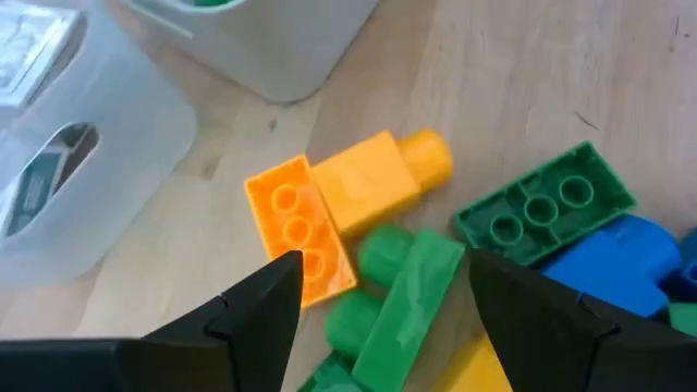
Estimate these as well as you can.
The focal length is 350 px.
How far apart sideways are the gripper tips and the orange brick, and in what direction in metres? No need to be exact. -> left by 0.03m
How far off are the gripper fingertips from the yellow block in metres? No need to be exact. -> 0.05m
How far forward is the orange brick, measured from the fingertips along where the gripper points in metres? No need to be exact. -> 0.05m
